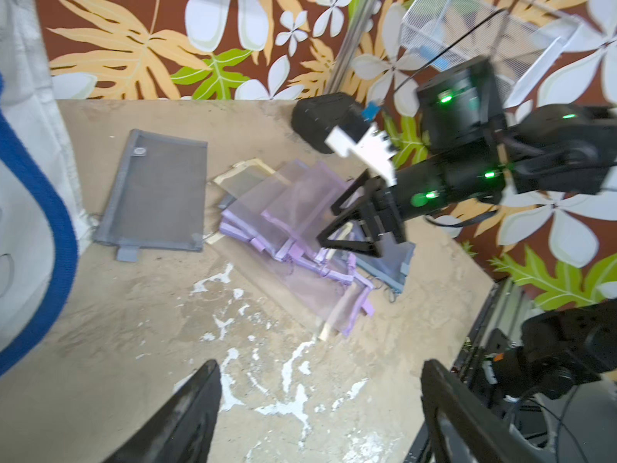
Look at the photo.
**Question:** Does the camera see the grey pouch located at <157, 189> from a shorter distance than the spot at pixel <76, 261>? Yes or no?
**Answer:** no

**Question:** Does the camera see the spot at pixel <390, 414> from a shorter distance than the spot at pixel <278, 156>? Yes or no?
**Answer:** yes

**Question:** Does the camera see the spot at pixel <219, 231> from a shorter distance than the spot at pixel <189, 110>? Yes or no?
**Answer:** yes

